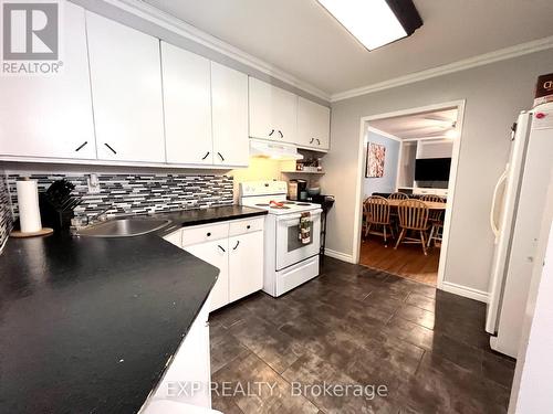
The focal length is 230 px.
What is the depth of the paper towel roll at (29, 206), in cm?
121.5
